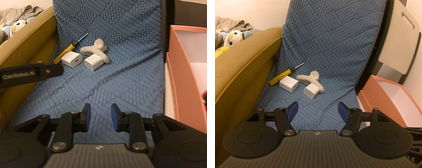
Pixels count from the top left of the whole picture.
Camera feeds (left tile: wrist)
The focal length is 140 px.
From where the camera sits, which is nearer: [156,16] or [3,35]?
[156,16]

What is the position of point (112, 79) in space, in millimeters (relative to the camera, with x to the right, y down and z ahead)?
(23, -11, 356)

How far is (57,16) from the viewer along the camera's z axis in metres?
0.401

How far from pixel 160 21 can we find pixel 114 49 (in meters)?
0.170

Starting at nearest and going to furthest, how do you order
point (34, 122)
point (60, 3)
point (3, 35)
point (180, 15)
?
1. point (34, 122)
2. point (180, 15)
3. point (60, 3)
4. point (3, 35)

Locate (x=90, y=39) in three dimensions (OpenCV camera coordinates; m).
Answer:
(-0.043, -0.150, 0.443)

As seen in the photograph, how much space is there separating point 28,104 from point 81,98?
164mm

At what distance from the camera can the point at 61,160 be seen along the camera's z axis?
48mm

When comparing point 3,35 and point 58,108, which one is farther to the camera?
point 3,35

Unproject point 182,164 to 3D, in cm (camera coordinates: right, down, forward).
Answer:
(3.3, 3.4, 4.2)

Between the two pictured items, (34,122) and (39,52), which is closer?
(34,122)

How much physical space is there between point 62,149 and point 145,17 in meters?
0.371

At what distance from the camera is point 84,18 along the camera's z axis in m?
0.400

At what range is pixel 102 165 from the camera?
0.047 meters

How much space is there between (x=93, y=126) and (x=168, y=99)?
0.176m

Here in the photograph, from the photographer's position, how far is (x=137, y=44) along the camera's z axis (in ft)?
1.294

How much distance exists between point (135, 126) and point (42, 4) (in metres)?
1.034

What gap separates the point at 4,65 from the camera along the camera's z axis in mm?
269

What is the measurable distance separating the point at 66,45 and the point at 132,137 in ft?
1.437

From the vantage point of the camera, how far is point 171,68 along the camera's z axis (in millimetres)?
305

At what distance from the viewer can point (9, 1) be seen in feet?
2.537

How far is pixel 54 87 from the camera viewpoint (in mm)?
372

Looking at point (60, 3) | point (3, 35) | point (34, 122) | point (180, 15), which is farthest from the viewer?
point (3, 35)
